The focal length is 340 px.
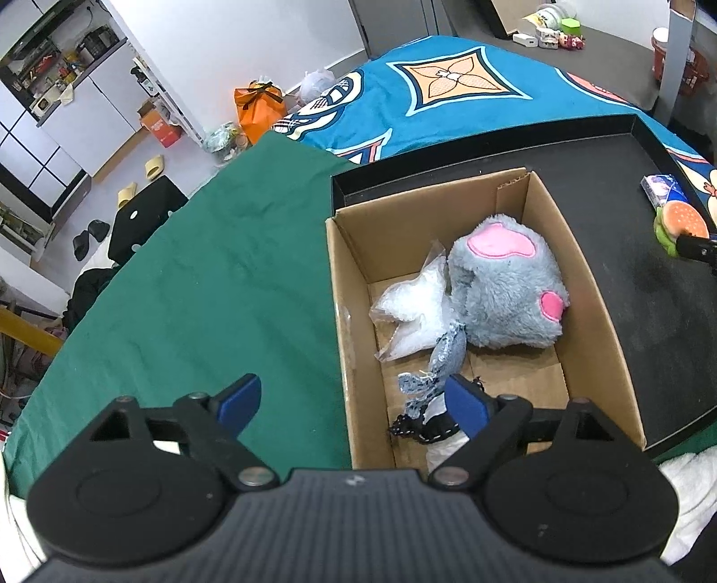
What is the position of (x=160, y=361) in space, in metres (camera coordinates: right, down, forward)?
(-0.243, 0.078, 0.366)

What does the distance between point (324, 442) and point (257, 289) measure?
0.183 meters

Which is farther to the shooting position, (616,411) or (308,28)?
(308,28)

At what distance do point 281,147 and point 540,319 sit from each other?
0.442m

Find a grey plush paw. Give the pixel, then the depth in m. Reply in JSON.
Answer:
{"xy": [508, 286], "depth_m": 0.186}

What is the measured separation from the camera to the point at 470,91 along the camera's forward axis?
1.338 feet

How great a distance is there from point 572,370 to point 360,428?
0.515 feet

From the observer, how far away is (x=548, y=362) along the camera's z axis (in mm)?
225

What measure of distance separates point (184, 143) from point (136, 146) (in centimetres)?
76.3

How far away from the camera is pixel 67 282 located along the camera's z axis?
4.752 feet

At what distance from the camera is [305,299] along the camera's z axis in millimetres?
337

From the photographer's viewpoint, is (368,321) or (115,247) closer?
(368,321)

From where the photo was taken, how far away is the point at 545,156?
315mm

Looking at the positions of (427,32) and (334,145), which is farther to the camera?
(427,32)

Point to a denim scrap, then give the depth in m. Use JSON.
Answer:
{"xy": [442, 358], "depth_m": 0.199}

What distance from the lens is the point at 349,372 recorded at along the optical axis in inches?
7.03

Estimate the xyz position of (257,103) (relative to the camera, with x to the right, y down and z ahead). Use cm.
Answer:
(-37.3, -76.3, 111.0)

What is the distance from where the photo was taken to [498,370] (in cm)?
23.8

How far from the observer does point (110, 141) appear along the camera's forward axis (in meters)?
1.772

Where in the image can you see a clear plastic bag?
(414, 309)
